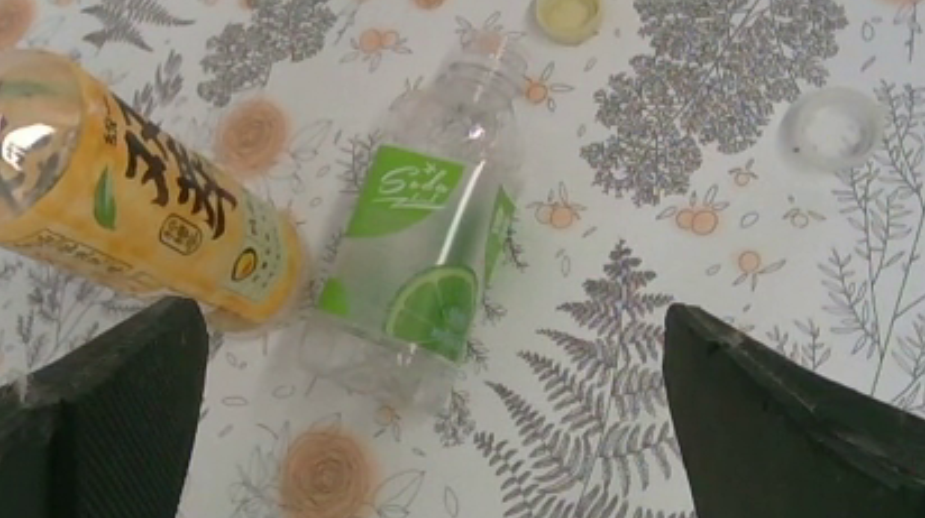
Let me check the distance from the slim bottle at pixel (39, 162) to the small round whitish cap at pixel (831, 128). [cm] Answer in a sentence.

The segment joining the slim bottle at pixel (39, 162) and the small round whitish cap at pixel (831, 128) has a length of 30.4 centimetres.

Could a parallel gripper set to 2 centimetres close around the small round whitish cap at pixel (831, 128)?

no

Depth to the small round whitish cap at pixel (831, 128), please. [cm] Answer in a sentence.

The depth at the small round whitish cap at pixel (831, 128) is 36.5 centimetres.

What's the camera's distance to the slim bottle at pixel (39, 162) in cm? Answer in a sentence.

The depth of the slim bottle at pixel (39, 162) is 25.5 centimetres.

